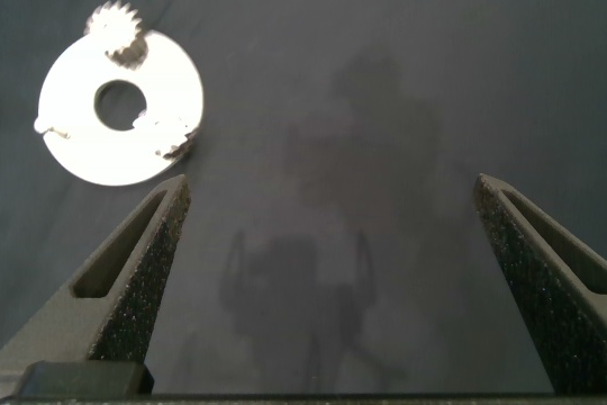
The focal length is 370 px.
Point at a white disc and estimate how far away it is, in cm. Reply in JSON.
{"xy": [121, 107], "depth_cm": 32.1}
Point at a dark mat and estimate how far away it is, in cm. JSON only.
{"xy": [405, 134], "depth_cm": 32.5}
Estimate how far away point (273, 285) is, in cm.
31.2
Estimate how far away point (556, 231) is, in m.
0.093
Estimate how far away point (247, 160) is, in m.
0.320
